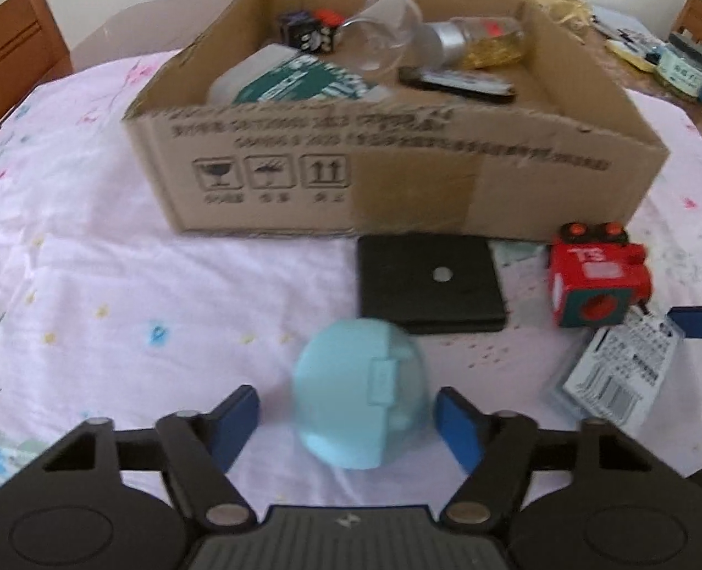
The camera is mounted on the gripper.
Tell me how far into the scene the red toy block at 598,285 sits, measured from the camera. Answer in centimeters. 15.2 cm
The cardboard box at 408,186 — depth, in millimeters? 176 mm
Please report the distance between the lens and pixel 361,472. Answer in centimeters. 14.4 cm
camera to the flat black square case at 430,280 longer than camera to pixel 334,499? yes
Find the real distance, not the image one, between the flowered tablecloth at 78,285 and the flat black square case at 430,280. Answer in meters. 0.183 m
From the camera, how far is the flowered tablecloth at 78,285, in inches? 7.3 in
